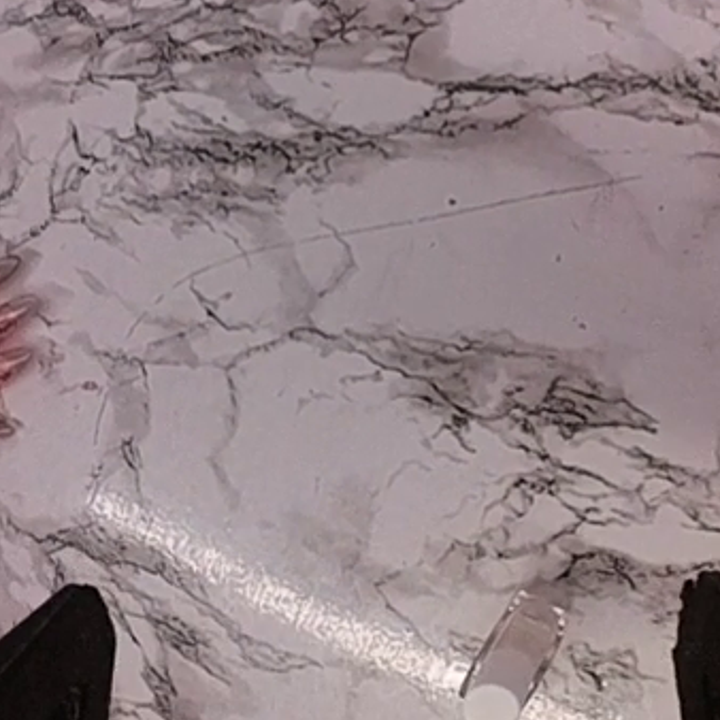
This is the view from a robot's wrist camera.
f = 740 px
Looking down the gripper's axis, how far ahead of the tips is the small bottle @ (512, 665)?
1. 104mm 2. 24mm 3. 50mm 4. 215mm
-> 3
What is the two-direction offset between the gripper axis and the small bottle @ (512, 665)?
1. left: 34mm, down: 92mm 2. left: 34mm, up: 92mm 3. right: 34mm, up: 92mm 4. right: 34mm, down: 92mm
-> 4
